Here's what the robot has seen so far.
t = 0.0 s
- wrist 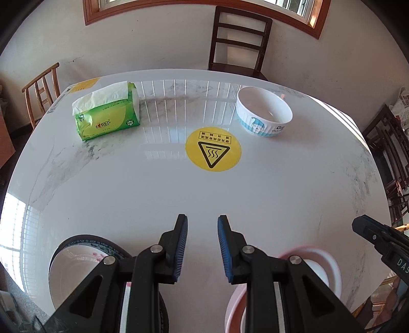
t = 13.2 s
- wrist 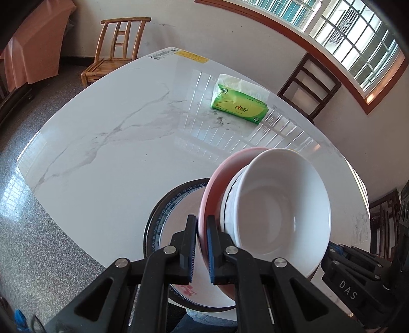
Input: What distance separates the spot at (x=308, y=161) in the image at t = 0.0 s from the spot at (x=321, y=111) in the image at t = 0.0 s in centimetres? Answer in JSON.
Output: {"answer_cm": 30.1}
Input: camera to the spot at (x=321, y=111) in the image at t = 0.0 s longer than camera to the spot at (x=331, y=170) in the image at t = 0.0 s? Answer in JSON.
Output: {"answer": true}
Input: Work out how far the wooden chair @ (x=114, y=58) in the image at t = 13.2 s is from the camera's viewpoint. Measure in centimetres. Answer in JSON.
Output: {"answer_cm": 81.8}
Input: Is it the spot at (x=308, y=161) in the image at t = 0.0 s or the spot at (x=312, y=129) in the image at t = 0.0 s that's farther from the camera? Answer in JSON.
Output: {"answer": "spot at (x=312, y=129) in the image at t = 0.0 s"}
